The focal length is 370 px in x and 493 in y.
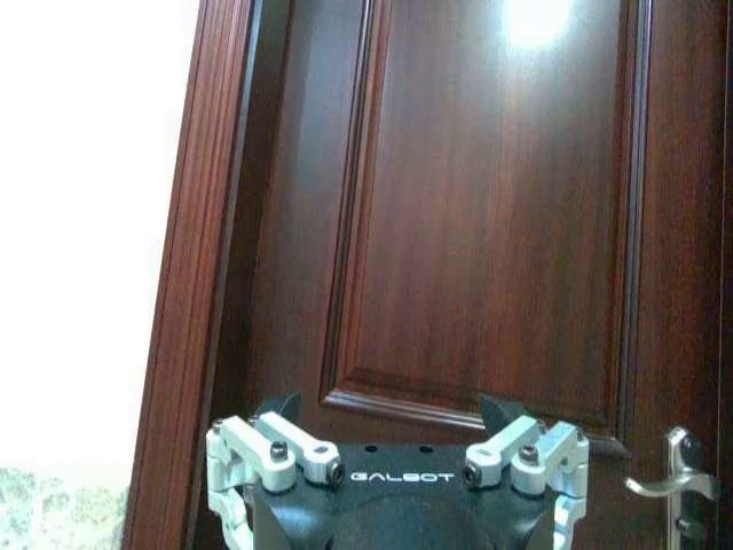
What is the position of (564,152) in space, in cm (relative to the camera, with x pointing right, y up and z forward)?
(27.9, 13.7, 54.7)

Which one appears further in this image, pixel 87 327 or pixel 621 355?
pixel 621 355

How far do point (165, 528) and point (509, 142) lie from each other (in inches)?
22.75

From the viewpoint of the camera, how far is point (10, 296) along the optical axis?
17.79 inches

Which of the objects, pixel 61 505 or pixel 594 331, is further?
pixel 594 331

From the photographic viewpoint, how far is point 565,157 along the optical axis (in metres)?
0.546

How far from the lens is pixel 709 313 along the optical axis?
0.519m

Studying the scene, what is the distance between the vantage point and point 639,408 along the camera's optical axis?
51.0 centimetres

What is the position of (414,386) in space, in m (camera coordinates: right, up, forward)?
(0.056, -0.114, 0.520)

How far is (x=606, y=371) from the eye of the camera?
518 mm

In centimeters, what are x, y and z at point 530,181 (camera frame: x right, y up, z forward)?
(22.9, 10.5, 54.4)

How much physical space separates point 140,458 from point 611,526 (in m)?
0.595

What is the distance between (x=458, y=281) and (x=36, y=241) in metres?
0.546

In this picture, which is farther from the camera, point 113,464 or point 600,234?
point 600,234

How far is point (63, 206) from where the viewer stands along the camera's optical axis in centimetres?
45.9

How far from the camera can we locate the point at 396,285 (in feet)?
1.751

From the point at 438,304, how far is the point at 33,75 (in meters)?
0.570

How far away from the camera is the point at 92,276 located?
1.484 feet

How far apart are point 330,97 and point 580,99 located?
0.372 m

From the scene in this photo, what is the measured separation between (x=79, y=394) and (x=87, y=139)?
0.236 metres

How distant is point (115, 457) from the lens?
1.412 ft
